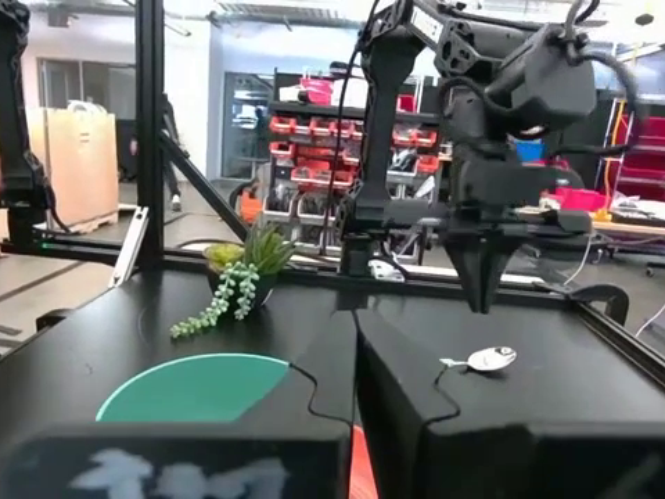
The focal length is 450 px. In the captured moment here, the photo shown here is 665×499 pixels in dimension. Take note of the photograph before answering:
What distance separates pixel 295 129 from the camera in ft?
8.395

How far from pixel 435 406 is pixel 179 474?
3.8 cm

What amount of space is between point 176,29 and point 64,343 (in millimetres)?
5133

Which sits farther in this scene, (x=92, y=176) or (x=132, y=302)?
(x=92, y=176)

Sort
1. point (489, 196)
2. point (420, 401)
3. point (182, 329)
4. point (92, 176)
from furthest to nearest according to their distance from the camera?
point (92, 176)
point (182, 329)
point (489, 196)
point (420, 401)

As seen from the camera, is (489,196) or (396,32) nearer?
(489,196)

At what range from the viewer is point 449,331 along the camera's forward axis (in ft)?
2.075

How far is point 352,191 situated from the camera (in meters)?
0.735

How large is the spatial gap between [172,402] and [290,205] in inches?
94.50

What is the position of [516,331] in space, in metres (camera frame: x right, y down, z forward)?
(0.262, 0.118, 0.656)

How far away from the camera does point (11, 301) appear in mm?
2541

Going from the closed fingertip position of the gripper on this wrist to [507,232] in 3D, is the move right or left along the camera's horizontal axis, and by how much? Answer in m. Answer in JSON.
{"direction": "right", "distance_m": 0.153}

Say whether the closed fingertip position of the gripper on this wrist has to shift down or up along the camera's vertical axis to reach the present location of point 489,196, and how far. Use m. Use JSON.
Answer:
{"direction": "up", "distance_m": 0.064}

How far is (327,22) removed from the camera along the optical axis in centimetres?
482.6

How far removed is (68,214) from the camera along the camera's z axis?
350.0 centimetres

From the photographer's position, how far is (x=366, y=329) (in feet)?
0.302

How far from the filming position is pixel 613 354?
0.610m

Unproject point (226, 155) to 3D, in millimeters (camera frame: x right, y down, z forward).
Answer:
(-1196, -1051, 4991)

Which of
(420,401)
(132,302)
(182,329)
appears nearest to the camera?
(420,401)

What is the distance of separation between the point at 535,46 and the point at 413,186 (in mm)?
2341

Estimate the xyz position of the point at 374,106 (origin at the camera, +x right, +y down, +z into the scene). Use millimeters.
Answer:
(63, -216, 681)

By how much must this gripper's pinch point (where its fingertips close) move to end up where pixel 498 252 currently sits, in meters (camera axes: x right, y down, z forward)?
(0.147, -0.016, 0.311)

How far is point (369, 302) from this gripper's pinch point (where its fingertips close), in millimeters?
604

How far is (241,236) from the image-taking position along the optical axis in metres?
0.758

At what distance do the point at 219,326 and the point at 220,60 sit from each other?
16.301 feet

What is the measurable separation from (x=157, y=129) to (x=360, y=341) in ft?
2.382

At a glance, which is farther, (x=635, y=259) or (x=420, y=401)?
(x=635, y=259)
